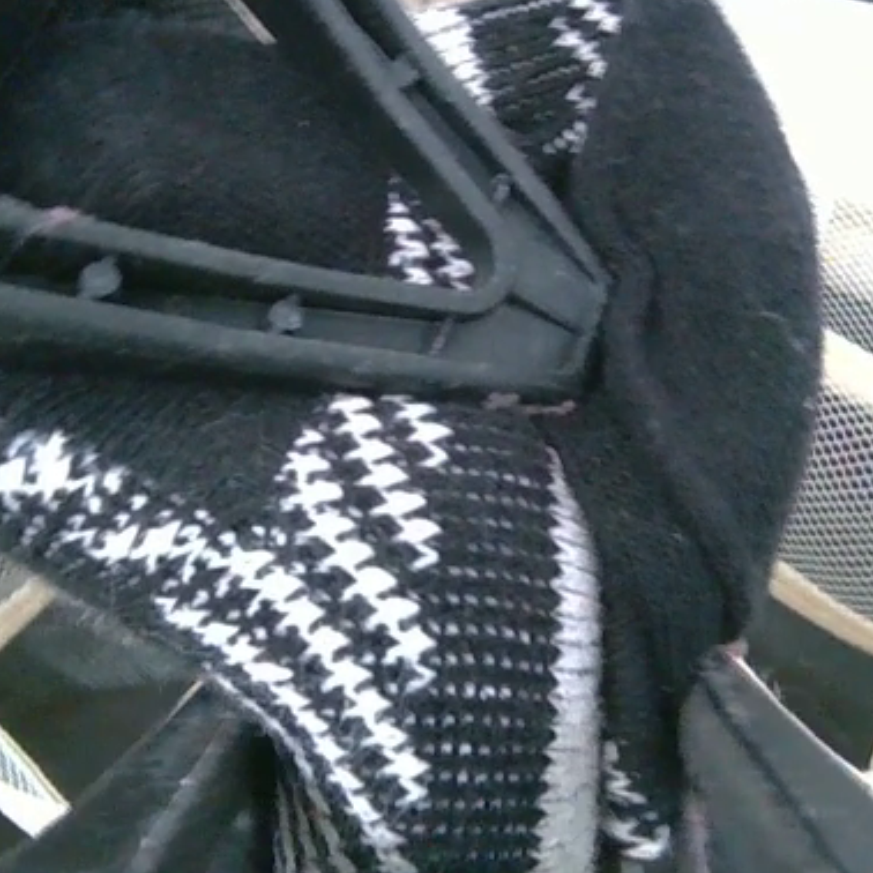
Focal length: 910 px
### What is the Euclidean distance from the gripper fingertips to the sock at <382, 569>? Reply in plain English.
Measured at the fingertips, my distance to the sock at <382, 569> is 31 mm.

